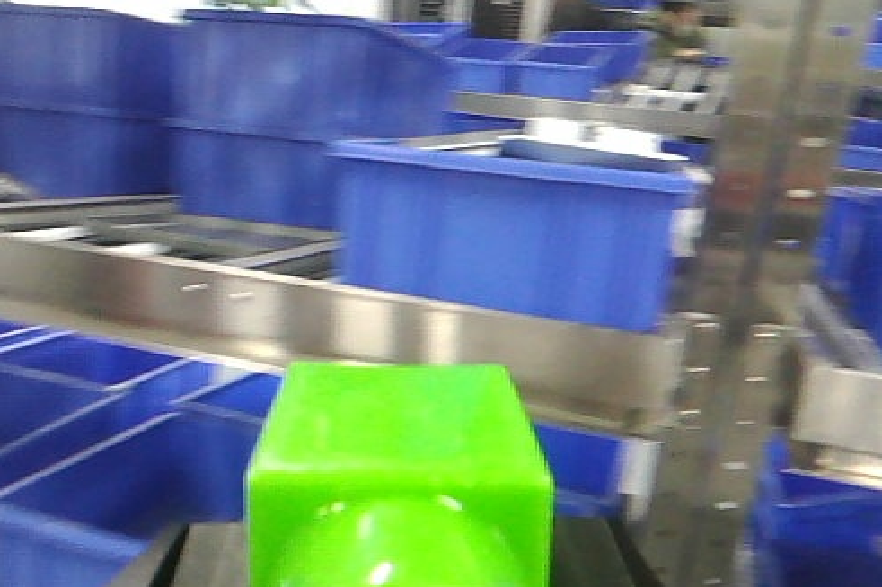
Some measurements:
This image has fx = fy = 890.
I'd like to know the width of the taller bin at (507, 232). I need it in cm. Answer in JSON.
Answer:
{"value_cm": 15.4}
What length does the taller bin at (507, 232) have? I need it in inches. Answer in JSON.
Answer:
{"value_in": 13.0}
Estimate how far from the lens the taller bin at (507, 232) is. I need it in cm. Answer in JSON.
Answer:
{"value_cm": 88.8}
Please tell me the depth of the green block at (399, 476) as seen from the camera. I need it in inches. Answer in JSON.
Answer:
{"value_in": 3.6}
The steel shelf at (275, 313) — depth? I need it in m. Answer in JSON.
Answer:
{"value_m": 0.953}
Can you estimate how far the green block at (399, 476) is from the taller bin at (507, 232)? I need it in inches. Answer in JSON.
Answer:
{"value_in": 32.1}
